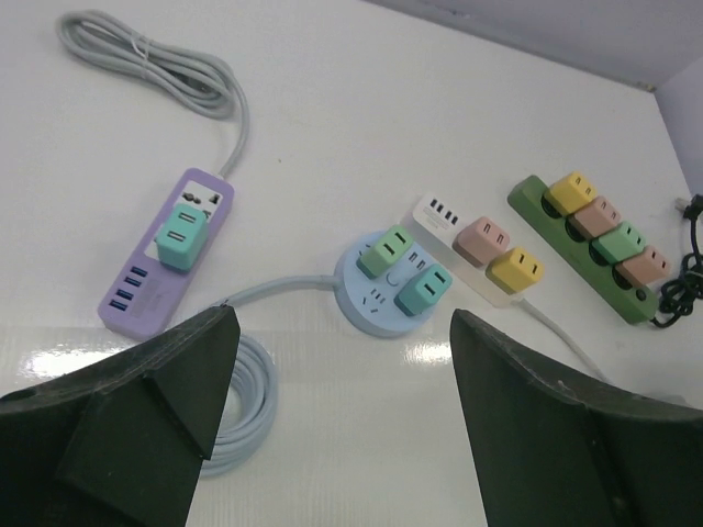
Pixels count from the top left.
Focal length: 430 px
1. I need the depth offset of the purple strip at column 137, row 300 relative to pixel column 26, row 396, please. Tell me briefly.
10.6 inches more distance.
2. For the teal plug at column 181, row 240 and pixel column 112, row 202, whose distance to the camera is larger? Answer in a sentence.
Pixel column 112, row 202 is more distant.
3. which one closer to camera, pixel column 461, row 302 or pixel column 115, row 169? Tell me briefly.
Going with pixel column 115, row 169.
4. What's the range from the camera to pixel column 655, row 265? Tell me briefly.
20.5 inches.
5. Checking: how far is the purple strip at column 137, row 300 from the teal plug at column 181, row 240? Answer in a sentence.
I'd say 2.6 inches.
6. Camera-to-pixel column 521, row 192 range? Tell me briefly.
Approximately 21.8 inches.
7. Estimate the real-world distance between pixel column 521, row 192 and pixel column 243, row 79. Answer in a sentence.
I'd say 14.5 inches.
8. Could you check if pixel column 243, row 79 is closer to the camera than 10 inches?
No
